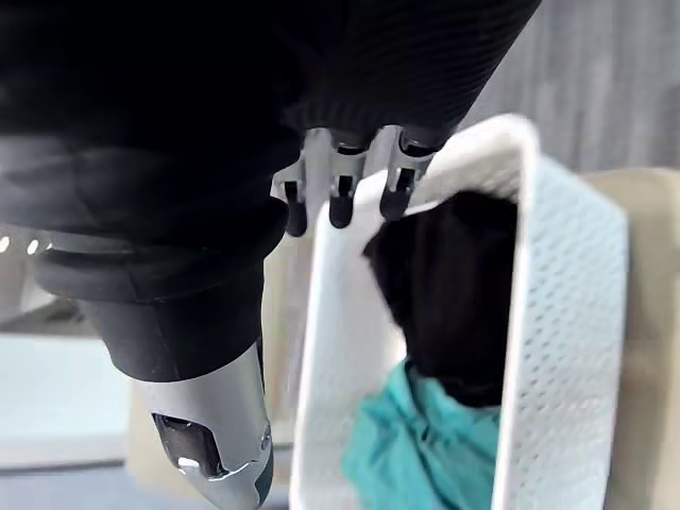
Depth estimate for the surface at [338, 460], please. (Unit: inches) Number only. 14.5
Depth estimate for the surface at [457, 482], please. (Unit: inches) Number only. 11.3
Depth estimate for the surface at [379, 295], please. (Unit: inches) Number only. 15.6
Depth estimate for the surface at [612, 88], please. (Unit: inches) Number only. 24.2
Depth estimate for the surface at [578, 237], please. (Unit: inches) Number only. 7.6
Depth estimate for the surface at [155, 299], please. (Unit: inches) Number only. 2.2
